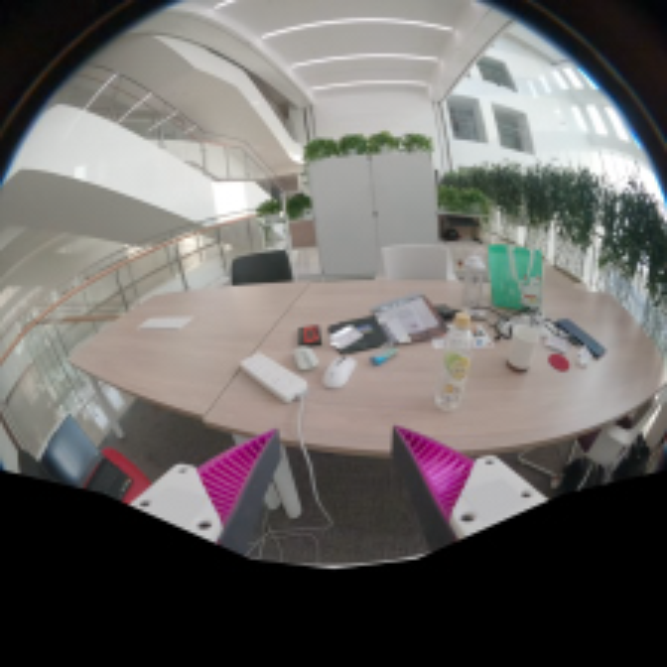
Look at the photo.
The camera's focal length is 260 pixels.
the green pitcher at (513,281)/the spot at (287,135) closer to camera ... The green pitcher at (513,281)
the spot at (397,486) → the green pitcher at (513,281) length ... 1096 mm
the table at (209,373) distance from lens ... 764 mm
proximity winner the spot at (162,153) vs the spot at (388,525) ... The spot at (388,525)
